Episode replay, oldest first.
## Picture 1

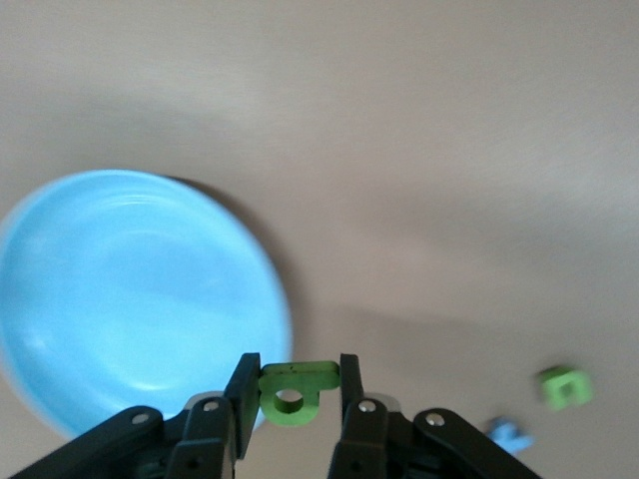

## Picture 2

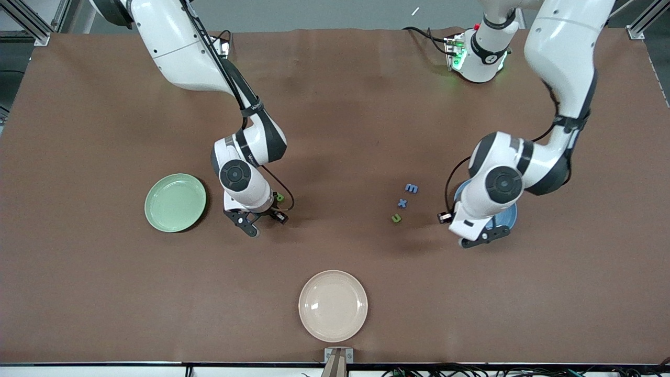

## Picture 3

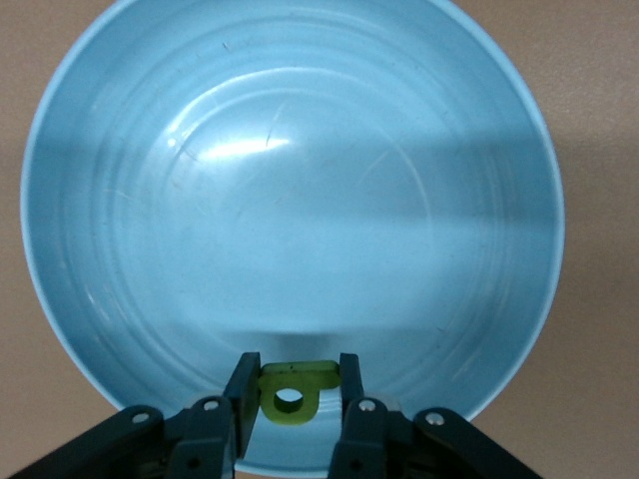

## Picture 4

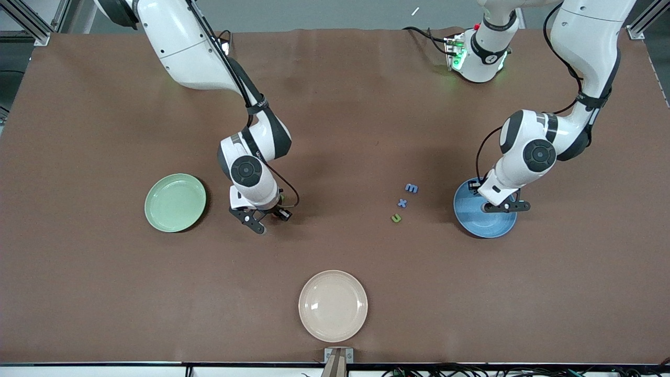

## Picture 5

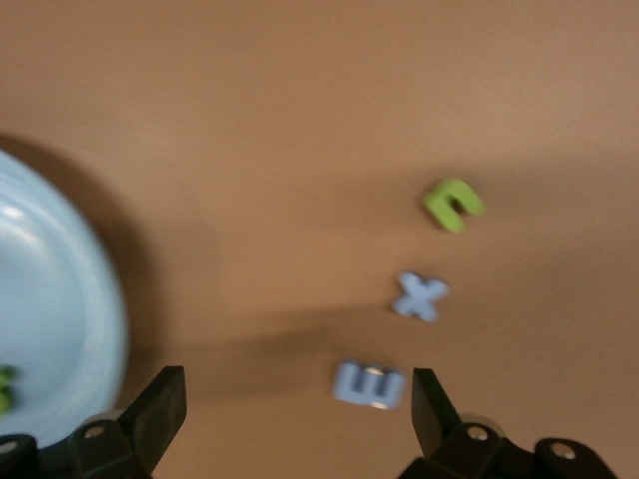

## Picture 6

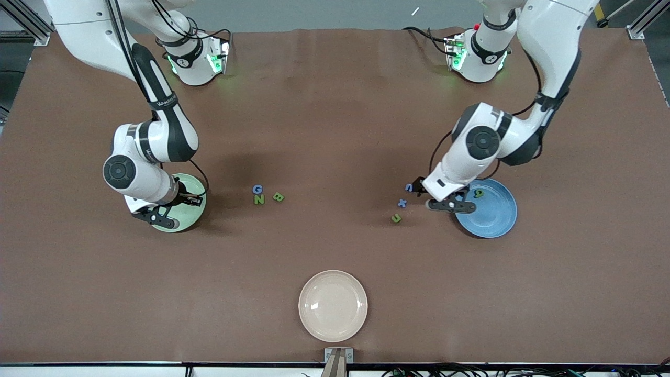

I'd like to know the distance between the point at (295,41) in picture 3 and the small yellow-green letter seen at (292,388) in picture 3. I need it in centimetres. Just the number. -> 13.0
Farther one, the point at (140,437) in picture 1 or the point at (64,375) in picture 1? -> point at (64,375) in picture 1
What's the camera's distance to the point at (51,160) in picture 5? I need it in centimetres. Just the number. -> 20.5
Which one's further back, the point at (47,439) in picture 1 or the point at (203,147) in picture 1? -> point at (47,439) in picture 1
